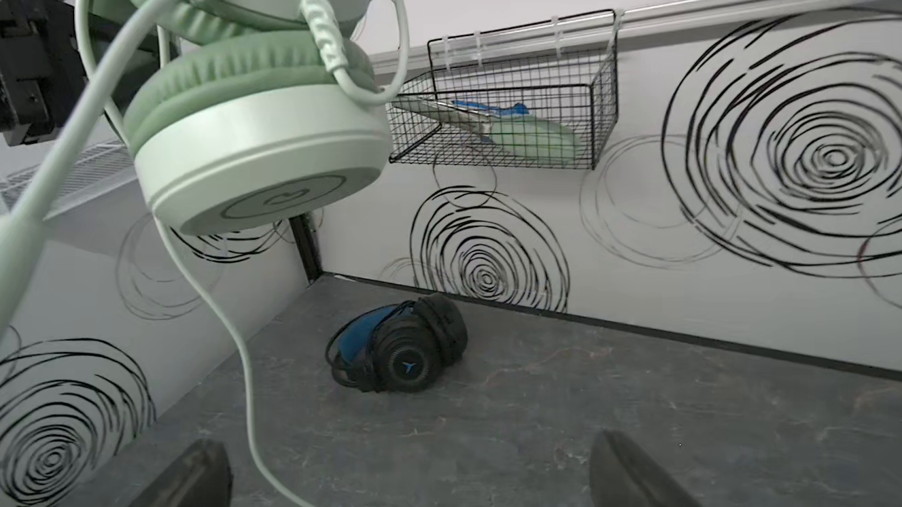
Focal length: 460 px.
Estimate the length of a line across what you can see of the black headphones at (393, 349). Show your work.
True span ≈ 21.0 cm
Edges: (331, 366), (466, 331)
Span in pixels = √((466 − 331)² + (366 − 331)²) = 139 px
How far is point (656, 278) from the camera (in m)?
0.678
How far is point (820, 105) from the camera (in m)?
0.504
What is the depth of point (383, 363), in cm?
63.2
